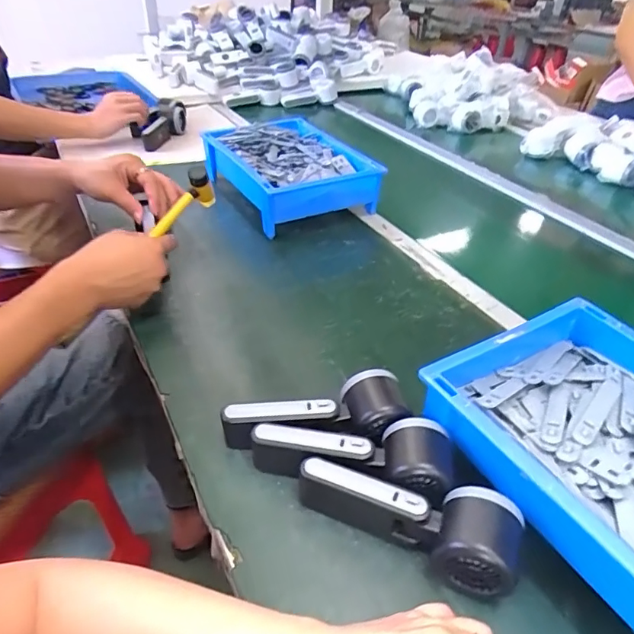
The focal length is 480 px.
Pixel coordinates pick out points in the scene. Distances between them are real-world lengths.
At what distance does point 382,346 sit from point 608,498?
26.6cm

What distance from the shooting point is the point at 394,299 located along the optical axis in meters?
0.627

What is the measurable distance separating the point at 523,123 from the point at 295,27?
81.0cm

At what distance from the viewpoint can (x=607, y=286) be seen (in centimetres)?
169.8

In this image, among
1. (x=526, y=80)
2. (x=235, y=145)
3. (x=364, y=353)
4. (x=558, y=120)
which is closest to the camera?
(x=364, y=353)

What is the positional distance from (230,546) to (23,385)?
14.84 inches

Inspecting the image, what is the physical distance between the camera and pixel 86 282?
500 mm

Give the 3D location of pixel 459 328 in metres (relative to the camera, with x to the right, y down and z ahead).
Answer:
(0.177, 0.014, 0.596)

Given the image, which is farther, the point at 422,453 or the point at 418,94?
the point at 418,94

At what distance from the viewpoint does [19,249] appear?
1205 mm

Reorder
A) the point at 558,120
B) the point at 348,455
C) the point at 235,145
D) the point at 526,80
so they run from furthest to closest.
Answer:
the point at 526,80 > the point at 558,120 > the point at 235,145 > the point at 348,455

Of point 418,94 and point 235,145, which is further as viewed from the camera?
point 418,94

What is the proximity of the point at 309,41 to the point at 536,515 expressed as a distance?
1375mm

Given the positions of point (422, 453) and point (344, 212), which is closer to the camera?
point (422, 453)

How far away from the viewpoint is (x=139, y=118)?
1.038 m

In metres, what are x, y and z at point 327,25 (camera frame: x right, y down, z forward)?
(0.035, -0.992, 1.639)

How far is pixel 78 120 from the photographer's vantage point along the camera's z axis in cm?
96.8

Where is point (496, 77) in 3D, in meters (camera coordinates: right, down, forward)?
(0.505, -0.674, 1.355)

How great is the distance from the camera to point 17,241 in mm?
1181

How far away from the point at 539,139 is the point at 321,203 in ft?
2.173

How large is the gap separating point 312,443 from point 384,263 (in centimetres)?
37.8

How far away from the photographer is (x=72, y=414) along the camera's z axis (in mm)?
658

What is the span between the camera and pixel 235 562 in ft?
1.174
